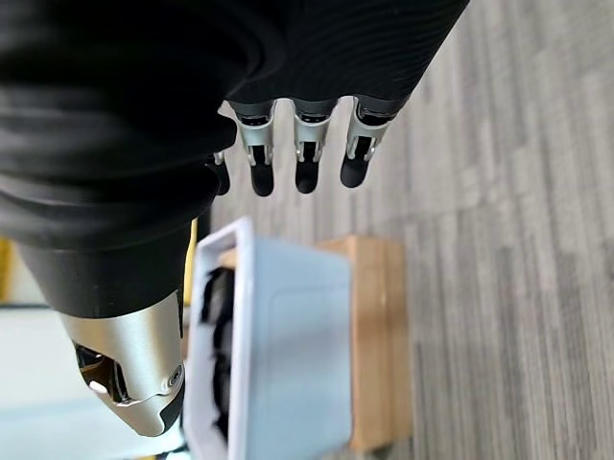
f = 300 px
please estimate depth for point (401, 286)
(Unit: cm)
Looks like 66.1cm.

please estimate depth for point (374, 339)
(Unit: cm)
Looks like 61.2cm.

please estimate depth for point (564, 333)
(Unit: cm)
Looks like 44.8cm.

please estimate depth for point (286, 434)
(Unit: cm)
Looks like 51.0cm.

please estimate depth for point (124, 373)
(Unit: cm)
Looks like 7.2cm.

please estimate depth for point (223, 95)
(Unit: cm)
Looks like 5.9cm.

